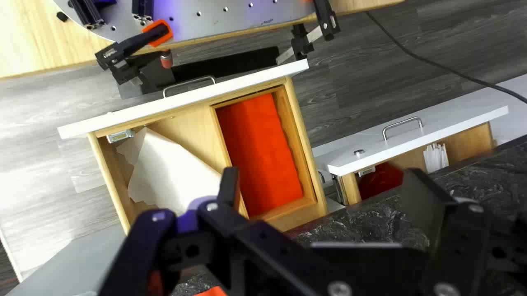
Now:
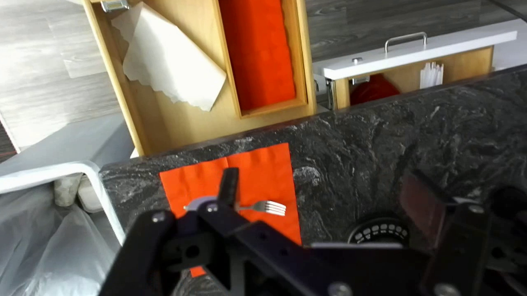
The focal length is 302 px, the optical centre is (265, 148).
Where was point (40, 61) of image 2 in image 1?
[49, 180]
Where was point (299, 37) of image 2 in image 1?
[299, 139]
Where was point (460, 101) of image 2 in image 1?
[474, 181]
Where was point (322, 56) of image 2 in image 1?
[322, 139]
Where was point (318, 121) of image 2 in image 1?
[332, 223]
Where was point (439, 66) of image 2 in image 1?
[441, 146]
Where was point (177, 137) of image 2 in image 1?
hidden
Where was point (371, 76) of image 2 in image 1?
[376, 166]
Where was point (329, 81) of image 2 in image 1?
[335, 176]
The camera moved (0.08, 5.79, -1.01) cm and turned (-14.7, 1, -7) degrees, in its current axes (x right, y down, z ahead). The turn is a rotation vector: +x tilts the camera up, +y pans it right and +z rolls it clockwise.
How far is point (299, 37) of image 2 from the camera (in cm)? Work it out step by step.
Match in image 1: (299, 139)
Lens distortion: small
Corrected for the turn = (299, 139) rotated by (14.7, -1, 7) degrees = (301, 64)
Disparity in y = 64 - 37 = 27 px
Pixels from centre = 64 - 148 = -84 px
Depth = (focal length * move down - pixels from centre * move ahead) / disparity = (302 * 5.79 - (-84) * (-1.01)) / 27 = (1748.58 - 84.84) / 27 = 1663.74 / 27 = 61.6 cm
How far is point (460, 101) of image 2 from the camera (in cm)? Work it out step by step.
Match in image 1: (474, 181)
Lens distortion: small
Corrected for the turn = (474, 181) rotated by (14.7, -1, 7) degrees = (464, 128)
Disparity in y = 128 - 101 = 27 px
Pixels from centre = 128 - 148 = -20 px
Depth = (focal length * move down - pixels from centre * move ahead) / disparity = (302 * 5.79 - (-20) * (-1.01)) / 27 = (1748.58 - 20.2) / 27 = 1728.38 / 27 = 64.0 cm
